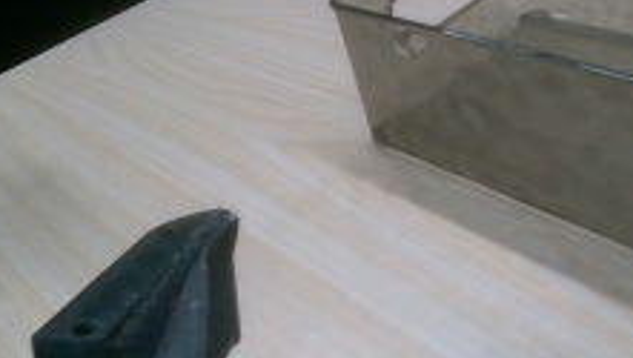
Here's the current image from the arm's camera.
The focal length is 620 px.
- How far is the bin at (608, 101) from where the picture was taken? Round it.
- 19cm
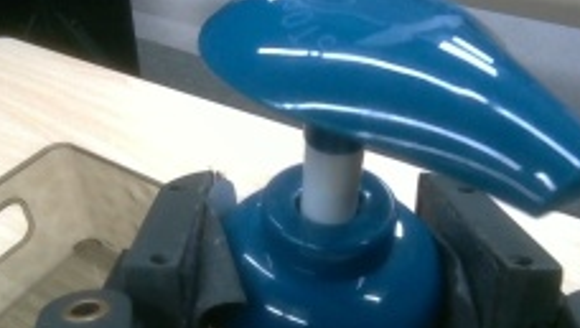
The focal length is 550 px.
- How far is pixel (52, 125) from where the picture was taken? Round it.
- 46cm
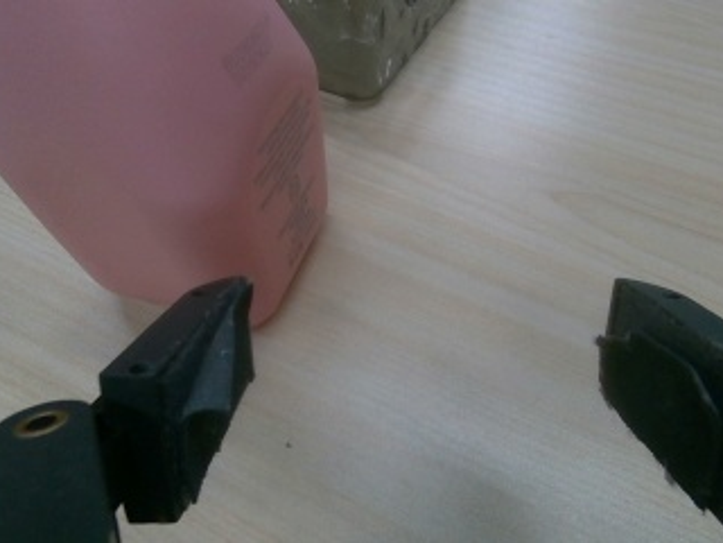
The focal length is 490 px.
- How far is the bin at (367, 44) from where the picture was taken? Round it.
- 20cm
